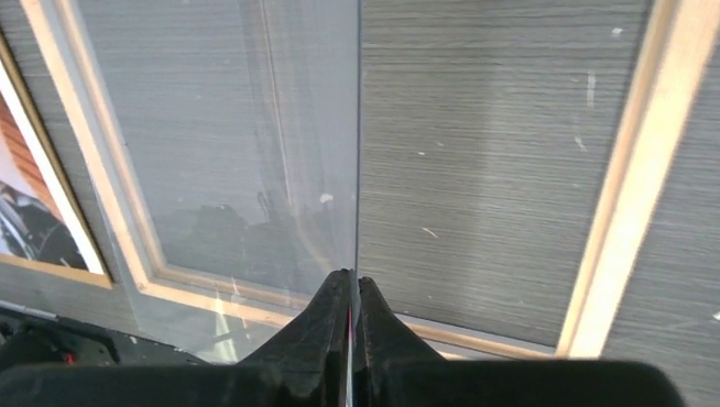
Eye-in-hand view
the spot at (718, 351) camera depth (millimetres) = 259
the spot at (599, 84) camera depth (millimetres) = 211
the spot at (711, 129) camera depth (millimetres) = 205
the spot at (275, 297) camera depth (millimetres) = 362
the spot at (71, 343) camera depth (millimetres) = 499
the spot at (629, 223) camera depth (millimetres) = 239
